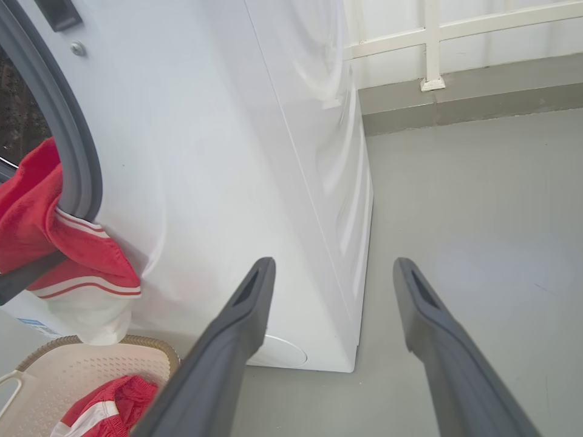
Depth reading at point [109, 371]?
0.501 meters or so.
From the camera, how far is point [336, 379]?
Roughly 0.420 meters.
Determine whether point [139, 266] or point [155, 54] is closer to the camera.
Going with point [155, 54].
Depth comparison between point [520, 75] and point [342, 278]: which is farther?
Point [520, 75] is further.
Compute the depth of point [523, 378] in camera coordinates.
The depth is 0.333 meters.
